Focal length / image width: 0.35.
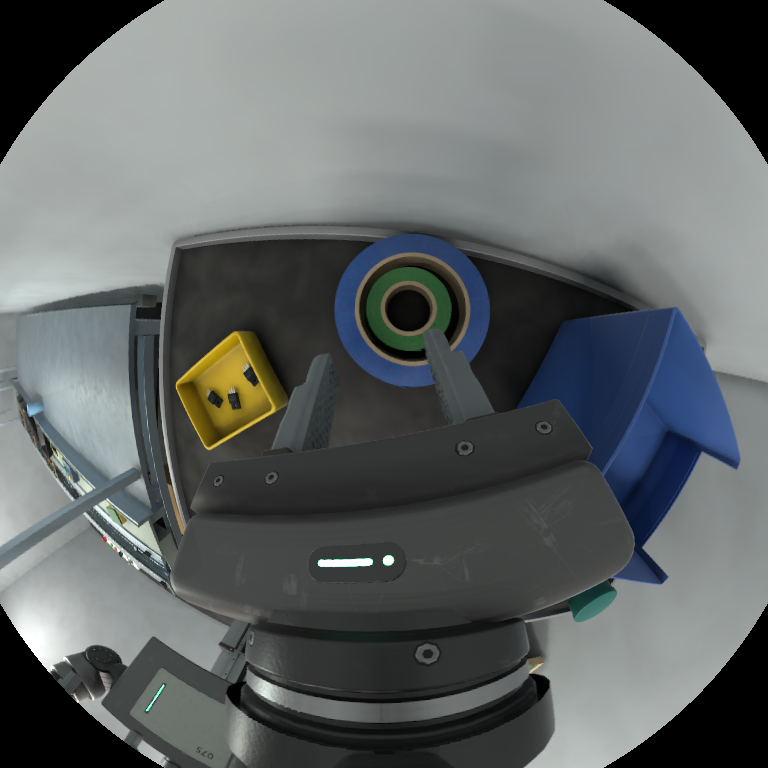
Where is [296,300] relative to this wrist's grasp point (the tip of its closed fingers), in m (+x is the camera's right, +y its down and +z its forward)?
(-0.072, -0.055, 0.059)

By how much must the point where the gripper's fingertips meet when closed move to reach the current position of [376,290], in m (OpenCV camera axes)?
(-0.003, -0.052, 0.034)

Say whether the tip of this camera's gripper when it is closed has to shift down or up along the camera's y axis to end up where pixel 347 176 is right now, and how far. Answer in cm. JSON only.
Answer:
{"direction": "up", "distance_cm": 9.9}

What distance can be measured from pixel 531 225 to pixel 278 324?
0.210 metres

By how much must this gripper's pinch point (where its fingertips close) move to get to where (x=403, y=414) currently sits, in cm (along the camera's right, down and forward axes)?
(1.9, 4.1, 6.8)

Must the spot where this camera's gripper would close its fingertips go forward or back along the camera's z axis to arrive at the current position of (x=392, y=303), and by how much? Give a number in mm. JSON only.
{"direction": "forward", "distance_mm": 53}

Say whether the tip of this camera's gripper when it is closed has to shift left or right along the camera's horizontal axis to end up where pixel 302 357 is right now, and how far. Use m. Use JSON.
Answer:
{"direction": "left", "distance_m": 0.067}

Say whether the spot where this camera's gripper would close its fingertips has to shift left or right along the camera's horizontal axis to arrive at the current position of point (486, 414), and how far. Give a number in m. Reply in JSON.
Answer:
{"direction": "right", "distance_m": 0.035}

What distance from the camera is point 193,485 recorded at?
258mm

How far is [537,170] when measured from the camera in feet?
0.255

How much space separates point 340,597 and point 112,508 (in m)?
1.119

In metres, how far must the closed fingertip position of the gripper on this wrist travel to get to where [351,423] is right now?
0.092

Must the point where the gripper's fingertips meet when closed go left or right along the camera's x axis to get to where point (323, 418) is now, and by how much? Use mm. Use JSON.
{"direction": "left", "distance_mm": 25}

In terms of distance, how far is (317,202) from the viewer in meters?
0.150

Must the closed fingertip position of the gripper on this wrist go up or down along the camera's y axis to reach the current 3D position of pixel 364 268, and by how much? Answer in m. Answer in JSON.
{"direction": "up", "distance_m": 0.067}

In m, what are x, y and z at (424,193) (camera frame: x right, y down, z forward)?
(0.024, -0.111, 0.126)

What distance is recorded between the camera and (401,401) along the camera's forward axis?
0.715 feet

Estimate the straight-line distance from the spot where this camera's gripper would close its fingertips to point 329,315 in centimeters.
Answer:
8.3

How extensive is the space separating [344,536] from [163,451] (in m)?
2.036

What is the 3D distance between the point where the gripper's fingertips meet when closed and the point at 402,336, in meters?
0.046
